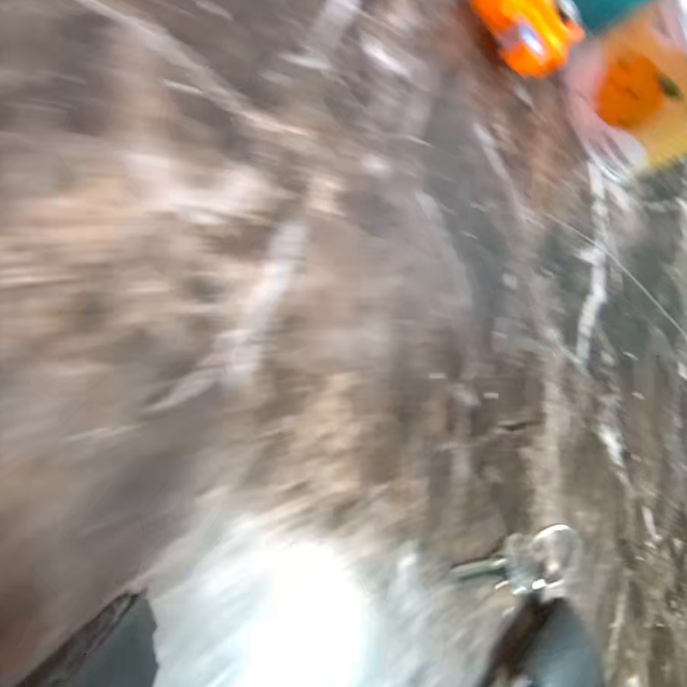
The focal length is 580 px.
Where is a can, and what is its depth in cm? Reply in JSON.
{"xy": [658, 101], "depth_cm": 26.9}
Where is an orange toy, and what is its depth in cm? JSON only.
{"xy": [531, 19], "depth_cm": 24.3}
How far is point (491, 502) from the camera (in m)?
0.188
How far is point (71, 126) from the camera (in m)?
0.128
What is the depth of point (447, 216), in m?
0.208
